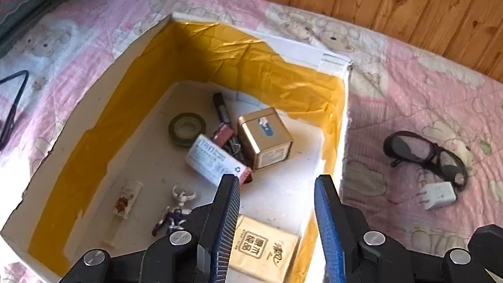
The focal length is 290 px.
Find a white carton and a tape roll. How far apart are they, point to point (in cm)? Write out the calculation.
White carton: pixel (215, 162), depth ~ 30.7 cm
Tape roll: pixel (186, 127), depth ~ 35.0 cm
Offset in the image plane ~ 5.7 cm
Depth offset = 35.0 - 30.7 = 4.3 cm
Total distance = sqrt(offset in the image plane**2 + depth offset**2) = sqrt(5.7**2 + 4.3**2) = 7.1 cm
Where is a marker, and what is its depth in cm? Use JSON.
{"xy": [223, 107], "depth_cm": 37.3}
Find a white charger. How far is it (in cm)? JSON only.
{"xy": [439, 196], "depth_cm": 31.6}
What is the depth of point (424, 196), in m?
0.330
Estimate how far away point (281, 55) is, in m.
0.325
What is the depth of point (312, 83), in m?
0.342
